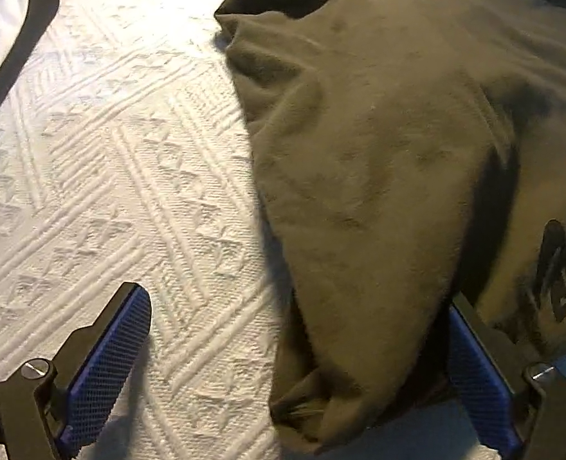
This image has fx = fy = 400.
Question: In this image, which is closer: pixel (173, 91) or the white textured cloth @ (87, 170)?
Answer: the white textured cloth @ (87, 170)

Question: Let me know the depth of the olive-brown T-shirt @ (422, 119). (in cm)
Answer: roughly 13.4 centimeters

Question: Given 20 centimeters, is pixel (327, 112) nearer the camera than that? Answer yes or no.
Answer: yes

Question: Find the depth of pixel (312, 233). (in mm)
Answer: roughly 115 millimeters

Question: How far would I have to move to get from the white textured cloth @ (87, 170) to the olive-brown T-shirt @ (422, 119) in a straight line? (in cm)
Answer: roughly 13.5 centimeters

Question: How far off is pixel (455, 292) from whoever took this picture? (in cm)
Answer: roughly 10.9 centimeters

